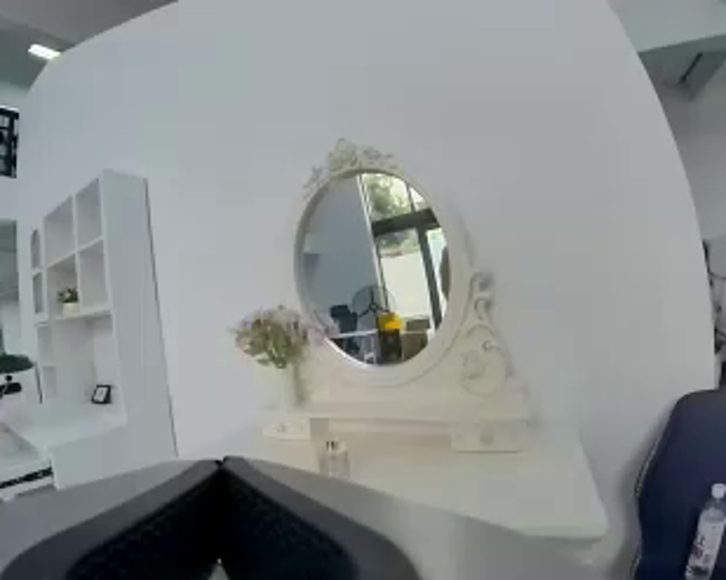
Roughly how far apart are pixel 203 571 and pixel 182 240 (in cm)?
143.9

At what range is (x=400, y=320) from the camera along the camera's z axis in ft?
3.376

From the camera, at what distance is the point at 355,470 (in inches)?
31.18

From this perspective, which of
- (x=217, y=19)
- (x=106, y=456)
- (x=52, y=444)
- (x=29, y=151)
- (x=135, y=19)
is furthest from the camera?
(x=29, y=151)

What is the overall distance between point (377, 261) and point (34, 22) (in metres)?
4.569

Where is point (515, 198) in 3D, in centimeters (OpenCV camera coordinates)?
(38.5, -21.9, 90.7)

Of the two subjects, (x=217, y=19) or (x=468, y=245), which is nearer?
(x=468, y=245)

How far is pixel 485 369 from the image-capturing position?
0.922 m

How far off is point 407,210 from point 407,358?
0.402 metres

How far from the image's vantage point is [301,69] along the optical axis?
3.583ft

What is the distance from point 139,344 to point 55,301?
0.702 metres

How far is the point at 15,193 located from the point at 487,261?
12.154 feet

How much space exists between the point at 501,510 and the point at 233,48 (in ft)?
5.409

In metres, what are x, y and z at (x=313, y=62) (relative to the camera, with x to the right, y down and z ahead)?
(-0.115, -0.759, 1.078)

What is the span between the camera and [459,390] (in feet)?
3.118

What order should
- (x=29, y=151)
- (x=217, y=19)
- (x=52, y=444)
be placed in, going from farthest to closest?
(x=29, y=151)
(x=217, y=19)
(x=52, y=444)

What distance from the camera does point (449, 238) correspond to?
0.947 m

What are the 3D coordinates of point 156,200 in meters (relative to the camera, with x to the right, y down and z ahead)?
(-0.902, -0.418, 1.373)

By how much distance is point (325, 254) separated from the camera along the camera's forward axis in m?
1.096

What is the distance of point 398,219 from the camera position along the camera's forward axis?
1020mm

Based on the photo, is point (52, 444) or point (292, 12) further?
point (292, 12)

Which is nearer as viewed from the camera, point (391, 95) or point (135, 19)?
point (391, 95)

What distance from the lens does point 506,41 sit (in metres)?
0.899
